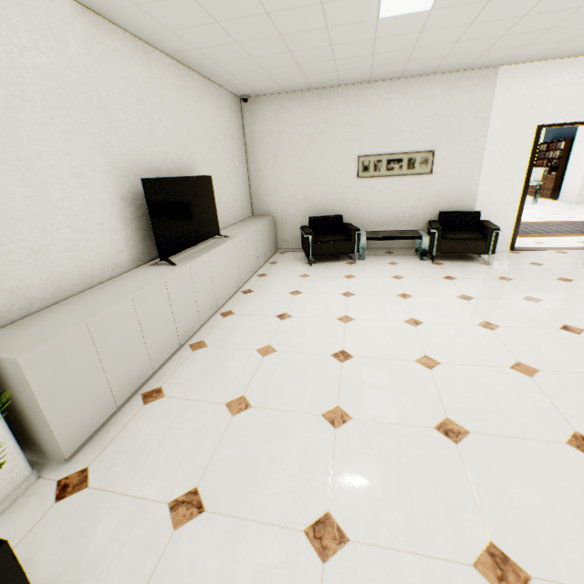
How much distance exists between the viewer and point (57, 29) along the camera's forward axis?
7.27 ft

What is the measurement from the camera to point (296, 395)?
2.31 m

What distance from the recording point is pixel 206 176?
3.92m

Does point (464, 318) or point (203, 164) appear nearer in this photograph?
point (464, 318)

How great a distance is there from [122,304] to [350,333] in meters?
2.16

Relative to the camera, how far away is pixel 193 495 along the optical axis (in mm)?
1626

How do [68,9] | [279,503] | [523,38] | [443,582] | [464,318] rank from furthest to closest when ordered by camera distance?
[523,38] → [464,318] → [68,9] → [279,503] → [443,582]

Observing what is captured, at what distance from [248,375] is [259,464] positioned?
2.89ft

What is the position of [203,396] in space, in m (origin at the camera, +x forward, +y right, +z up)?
(2.36, -0.71, -0.84)

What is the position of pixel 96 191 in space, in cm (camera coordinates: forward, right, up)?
(258, -173, 89)

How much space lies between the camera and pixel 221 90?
4.84m

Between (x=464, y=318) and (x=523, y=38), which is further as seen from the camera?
(x=523, y=38)

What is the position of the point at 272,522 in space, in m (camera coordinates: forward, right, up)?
(1.48, -0.10, -1.17)

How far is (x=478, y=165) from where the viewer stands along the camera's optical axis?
5223 millimetres

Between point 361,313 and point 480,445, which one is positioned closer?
point 480,445

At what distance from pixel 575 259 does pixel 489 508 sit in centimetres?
536

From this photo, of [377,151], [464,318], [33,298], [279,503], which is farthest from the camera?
[377,151]

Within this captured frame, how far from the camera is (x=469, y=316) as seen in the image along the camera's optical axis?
3332 millimetres

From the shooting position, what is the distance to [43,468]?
184cm

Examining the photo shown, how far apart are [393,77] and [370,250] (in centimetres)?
300

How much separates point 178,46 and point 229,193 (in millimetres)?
2230

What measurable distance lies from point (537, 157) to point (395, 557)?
17.1 metres

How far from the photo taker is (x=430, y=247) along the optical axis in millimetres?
5145
